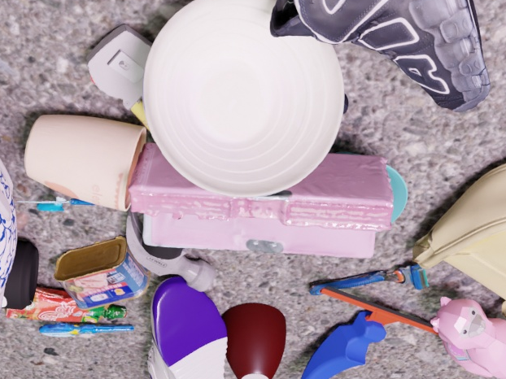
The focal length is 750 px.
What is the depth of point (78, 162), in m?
0.70
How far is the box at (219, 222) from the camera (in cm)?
70.2
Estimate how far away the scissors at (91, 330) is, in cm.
99.8
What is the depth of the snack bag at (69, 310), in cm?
95.6
